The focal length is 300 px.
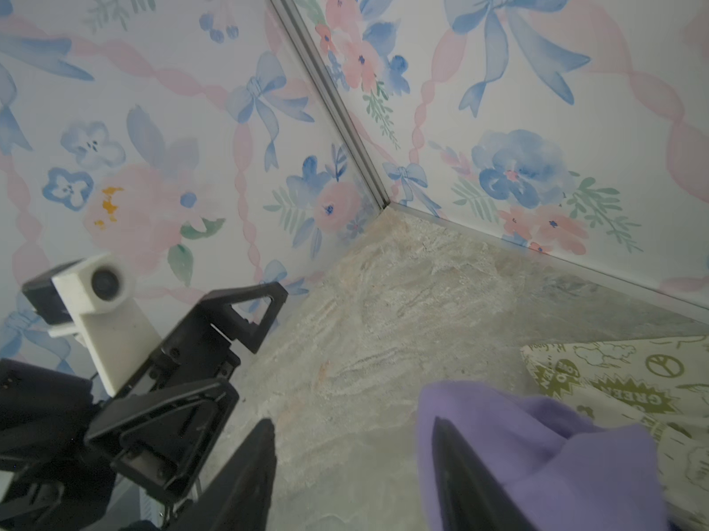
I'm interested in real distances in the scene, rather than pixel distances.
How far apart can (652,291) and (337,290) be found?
1.796 feet

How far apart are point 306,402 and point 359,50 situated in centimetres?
61.2

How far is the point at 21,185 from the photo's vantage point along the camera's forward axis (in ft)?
1.445

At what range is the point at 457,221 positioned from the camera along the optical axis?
67.1cm

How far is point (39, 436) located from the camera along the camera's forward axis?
0.201 m

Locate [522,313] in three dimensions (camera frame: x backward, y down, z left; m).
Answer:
(-0.476, 0.072, -0.268)

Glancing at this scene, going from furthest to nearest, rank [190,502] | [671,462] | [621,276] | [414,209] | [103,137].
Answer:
[414,209] → [190,502] → [103,137] → [621,276] → [671,462]

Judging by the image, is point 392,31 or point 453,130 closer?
point 392,31

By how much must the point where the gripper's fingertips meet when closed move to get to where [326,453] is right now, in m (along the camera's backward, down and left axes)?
(-0.402, 0.244, 0.046)

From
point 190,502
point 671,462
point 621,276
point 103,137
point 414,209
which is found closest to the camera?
point 671,462

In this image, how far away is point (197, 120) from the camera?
547 mm

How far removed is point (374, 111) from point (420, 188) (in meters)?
0.188

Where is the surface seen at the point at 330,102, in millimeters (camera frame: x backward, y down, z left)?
(-663, -339, 54)

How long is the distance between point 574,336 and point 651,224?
0.531ft

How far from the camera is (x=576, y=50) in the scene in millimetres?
305

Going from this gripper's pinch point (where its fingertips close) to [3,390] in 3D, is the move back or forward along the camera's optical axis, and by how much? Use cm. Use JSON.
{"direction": "forward", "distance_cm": 9.9}

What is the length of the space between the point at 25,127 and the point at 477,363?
0.741 metres

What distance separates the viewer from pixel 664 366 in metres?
0.354

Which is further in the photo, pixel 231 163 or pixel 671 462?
pixel 231 163

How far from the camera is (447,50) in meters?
0.406

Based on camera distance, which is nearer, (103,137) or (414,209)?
(103,137)

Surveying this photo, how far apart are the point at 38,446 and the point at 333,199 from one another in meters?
0.660

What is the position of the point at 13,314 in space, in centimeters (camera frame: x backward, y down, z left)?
(-48.2, 7.5, 55.4)

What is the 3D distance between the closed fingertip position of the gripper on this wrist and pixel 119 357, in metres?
0.197

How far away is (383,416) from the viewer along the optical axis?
1.599 feet

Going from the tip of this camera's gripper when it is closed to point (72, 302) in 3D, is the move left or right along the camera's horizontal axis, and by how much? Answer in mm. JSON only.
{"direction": "left", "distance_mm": 171}

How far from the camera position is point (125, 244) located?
54.3 centimetres
